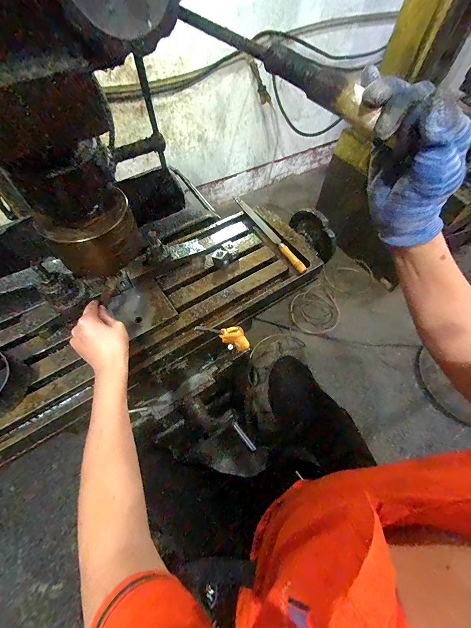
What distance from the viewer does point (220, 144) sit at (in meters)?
1.749

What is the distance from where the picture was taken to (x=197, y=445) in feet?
1.995

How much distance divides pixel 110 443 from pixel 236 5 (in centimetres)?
213.5

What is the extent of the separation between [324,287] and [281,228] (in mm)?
1084

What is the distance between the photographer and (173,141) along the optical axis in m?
1.566

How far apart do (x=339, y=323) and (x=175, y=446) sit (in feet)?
4.181

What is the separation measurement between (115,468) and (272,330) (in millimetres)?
1239

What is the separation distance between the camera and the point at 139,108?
4.371 ft

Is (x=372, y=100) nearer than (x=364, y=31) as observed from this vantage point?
Yes

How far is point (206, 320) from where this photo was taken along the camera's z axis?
0.533 meters

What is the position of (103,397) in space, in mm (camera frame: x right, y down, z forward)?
(-164, 104, 338)

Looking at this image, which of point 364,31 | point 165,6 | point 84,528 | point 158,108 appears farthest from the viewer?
point 364,31

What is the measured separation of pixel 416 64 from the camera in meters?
1.215

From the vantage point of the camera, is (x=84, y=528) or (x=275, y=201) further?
(x=275, y=201)

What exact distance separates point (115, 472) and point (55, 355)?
276 millimetres

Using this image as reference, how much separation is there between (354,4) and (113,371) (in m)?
2.345

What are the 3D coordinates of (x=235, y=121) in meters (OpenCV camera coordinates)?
(-0.001, -1.170, 1.657)

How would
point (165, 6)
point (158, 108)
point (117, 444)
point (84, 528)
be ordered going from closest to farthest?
point (165, 6), point (84, 528), point (117, 444), point (158, 108)

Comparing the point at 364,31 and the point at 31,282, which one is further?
the point at 364,31

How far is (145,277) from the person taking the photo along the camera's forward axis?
0.528m

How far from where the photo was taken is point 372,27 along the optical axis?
5.757ft

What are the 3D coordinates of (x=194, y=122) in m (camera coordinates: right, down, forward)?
(-0.231, -1.091, 1.551)

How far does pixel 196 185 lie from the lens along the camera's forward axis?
74.20 inches
